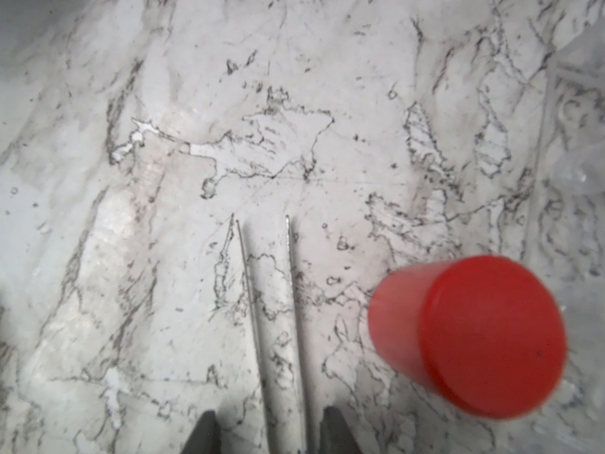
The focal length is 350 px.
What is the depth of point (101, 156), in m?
0.108
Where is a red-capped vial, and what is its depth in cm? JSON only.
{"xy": [478, 333], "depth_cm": 6.8}
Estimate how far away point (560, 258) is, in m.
0.107
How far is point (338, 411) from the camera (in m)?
0.090
